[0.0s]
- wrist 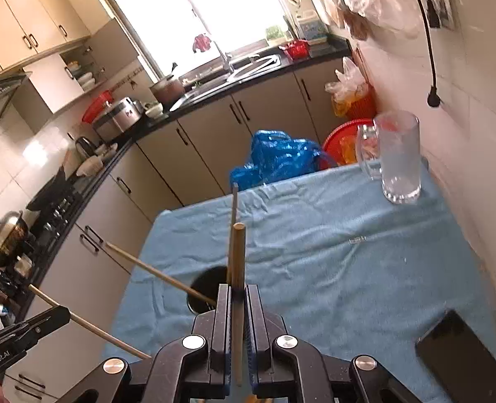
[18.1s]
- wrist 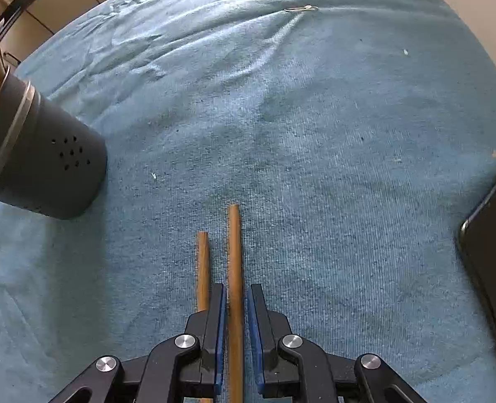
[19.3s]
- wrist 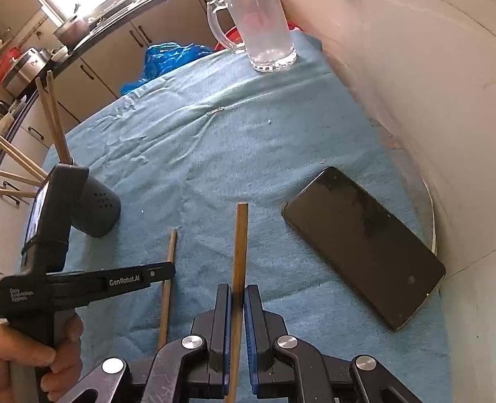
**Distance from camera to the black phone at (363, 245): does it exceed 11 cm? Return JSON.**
{"answer": true}

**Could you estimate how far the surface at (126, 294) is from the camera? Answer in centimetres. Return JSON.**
{"answer_cm": 27}

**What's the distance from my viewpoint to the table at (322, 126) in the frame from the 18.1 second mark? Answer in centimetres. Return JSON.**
{"answer_cm": 14}

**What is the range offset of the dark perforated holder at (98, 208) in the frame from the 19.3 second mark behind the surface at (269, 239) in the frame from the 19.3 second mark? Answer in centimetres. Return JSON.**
{"answer_cm": 5}

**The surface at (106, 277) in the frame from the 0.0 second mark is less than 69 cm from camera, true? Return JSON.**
{"answer": false}

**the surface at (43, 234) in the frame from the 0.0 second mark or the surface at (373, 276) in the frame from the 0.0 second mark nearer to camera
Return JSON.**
{"answer": "surface at (373, 276) in the frame from the 0.0 second mark"}

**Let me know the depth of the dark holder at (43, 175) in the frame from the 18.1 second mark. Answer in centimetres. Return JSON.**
{"answer_cm": 12}

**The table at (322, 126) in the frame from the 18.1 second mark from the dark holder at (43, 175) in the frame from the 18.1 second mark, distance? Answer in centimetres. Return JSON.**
{"answer_cm": 17}

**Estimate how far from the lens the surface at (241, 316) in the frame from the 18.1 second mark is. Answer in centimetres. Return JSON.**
{"answer_cm": 12}

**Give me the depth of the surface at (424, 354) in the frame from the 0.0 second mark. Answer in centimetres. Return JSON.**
{"answer_cm": 22}

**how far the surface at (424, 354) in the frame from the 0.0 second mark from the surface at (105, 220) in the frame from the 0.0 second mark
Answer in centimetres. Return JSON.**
{"answer_cm": 140}

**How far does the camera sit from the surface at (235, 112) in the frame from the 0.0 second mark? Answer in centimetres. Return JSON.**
{"answer_cm": 142}

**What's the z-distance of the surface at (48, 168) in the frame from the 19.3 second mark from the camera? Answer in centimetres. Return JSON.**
{"answer_cm": 50}

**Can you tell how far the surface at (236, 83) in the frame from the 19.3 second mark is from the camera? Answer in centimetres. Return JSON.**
{"answer_cm": 40}

